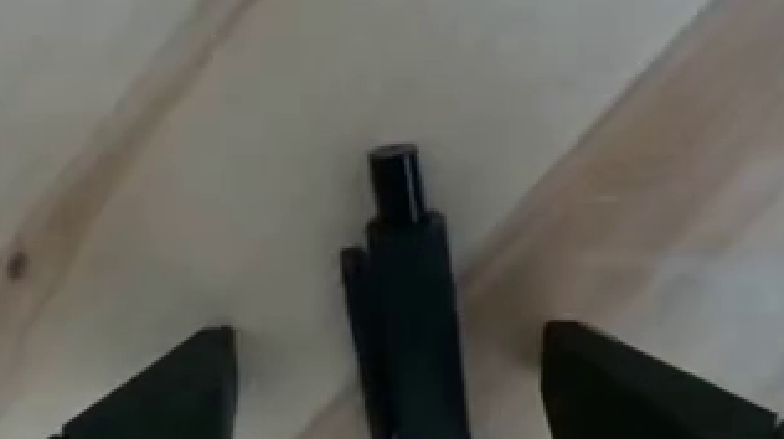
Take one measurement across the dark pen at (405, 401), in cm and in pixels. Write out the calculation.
Real size ≈ 1.3 cm
Edge pixels: (365, 408), (466, 393)
Size in pixels = sqrt((466 - 365)^2 + (408 - 393)^2) = 102 px
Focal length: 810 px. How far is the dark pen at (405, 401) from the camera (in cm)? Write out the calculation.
Distance = focal length * real size / size in pixels = 810 * 1.3 / 102 = 10.3 cm
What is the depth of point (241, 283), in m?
0.10
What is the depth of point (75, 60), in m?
0.09
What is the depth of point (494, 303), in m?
0.10
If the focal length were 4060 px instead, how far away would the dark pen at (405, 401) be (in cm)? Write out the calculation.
Distance = focal length * real size / size in pixels = 4060 * 1.3 / 102 = 51.7 cm
